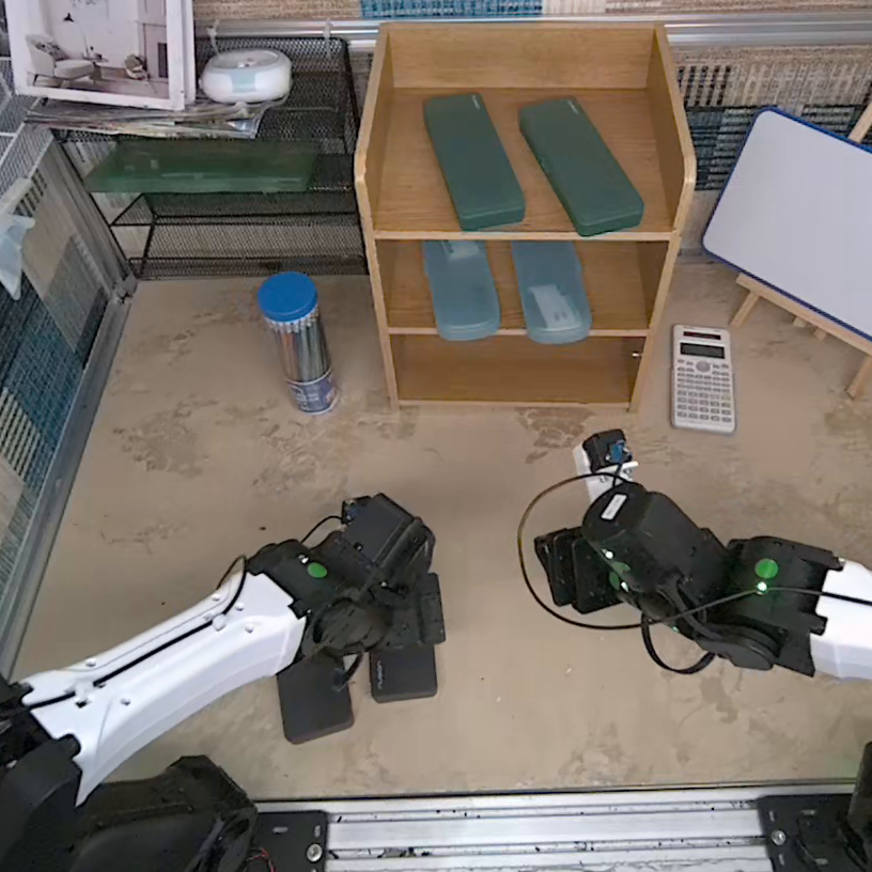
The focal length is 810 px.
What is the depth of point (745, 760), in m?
0.804
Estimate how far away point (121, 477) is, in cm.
101.8
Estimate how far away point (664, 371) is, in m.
1.095
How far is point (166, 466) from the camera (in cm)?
101.8
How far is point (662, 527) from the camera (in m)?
0.568
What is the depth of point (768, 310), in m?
1.087
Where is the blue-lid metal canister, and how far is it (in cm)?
(287, 302), 92.0 cm
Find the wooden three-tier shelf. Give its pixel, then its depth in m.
(527, 186), 0.855 m
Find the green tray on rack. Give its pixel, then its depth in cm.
(130, 162), 101.2 cm
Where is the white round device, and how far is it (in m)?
(242, 75), 0.890 m
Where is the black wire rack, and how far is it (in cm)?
(156, 233), 118.6 cm
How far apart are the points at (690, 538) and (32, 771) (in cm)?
42.3
